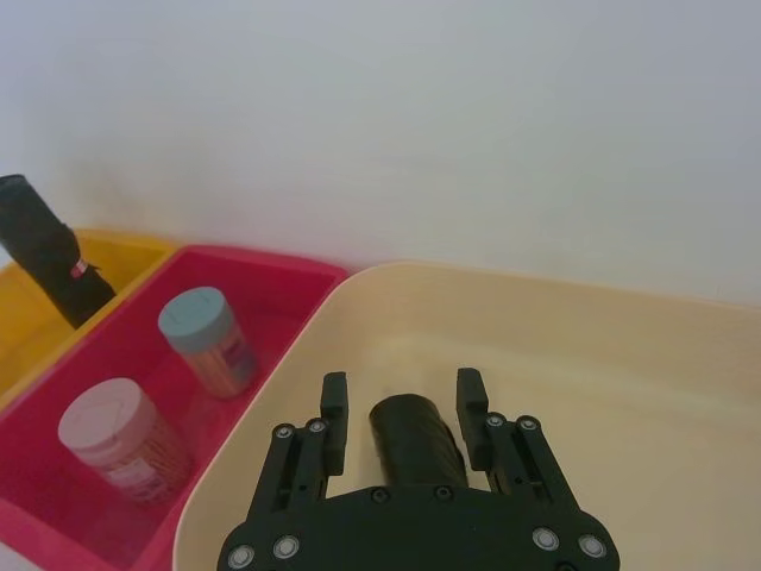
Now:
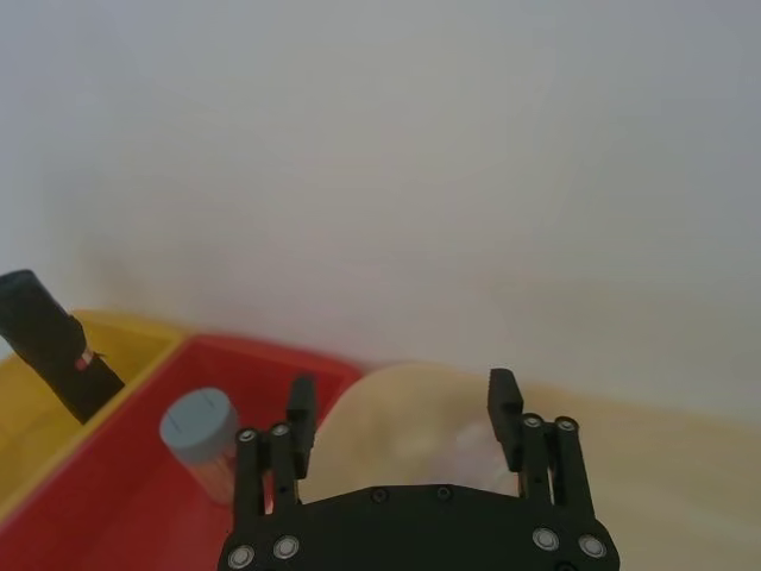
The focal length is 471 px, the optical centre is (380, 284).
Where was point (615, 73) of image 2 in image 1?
out of view
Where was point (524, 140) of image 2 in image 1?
[509, 20]
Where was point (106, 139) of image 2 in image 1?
[92, 36]
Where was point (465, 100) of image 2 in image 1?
out of view
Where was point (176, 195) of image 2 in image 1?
[166, 96]
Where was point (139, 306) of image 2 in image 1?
[130, 221]
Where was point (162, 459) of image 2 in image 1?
[159, 362]
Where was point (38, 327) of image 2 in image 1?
[33, 230]
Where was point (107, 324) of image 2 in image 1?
[99, 238]
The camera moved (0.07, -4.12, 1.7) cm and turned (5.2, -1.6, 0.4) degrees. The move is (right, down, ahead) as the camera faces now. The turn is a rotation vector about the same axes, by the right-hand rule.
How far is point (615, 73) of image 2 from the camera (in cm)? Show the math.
In image 1: out of view, so can't triangulate
Depth ≈ 19.0 cm
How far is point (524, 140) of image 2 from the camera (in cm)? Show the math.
In image 1: (509, 20)
Lens distortion: small
Without the rotation = (509, 20) rotated by (-5.2, 1.6, -0.4) degrees = (515, 71)
Parallax in y = 71 - 140 = -69 px
Pixels from centre = 71 - 284 = -213 px
Depth = (focal length · move down - pixels from centre · move ahead) / parallax = (471 · (-4.12) - (-213) · 1.7) / (-69) = (-1940.52 - (-362.1)) / (-69) = -1578.42 / (-69) = 22.9 cm
